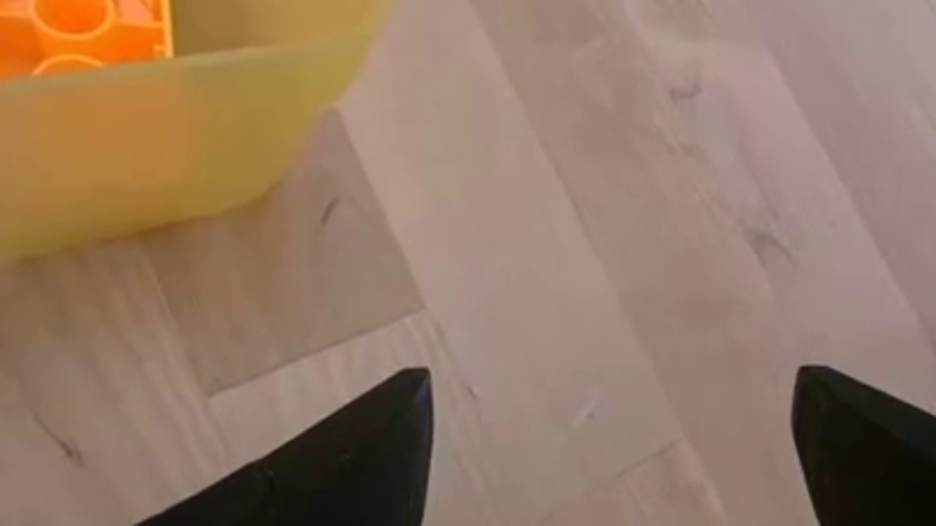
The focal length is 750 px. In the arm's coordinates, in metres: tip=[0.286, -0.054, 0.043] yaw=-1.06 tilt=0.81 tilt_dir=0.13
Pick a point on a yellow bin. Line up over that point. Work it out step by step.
Yellow bin: at (75, 149)
Going straight down, the gripper lands at: (494, 445)
Error right in the picture ≈ -0.074 m
Error up in the picture ≈ 0.027 m
Picture right, in the arm's axes = (cos(yaw), sin(yaw)) = (cos(-1.06), sin(-1.06)) = (0.489, -0.872)
Picture up, in the arm's axes = (-sin(yaw), cos(yaw)) = (0.872, 0.489)
Move = error right × picture right + error up × picture up = -0.074 × (0.489, -0.872) + 0.027 × (0.872, 0.489) = (-0.013, 0.078) m
Target = tip + move = (0.286, -0.054) + (-0.013, 0.078) = (0.273, 0.024) m
Distance to move = √((-0.013)² + 0.078²) = 0.079 m
Lined up to begin with (within 0.02 m)? 0.079 ≥ 0.02, so no
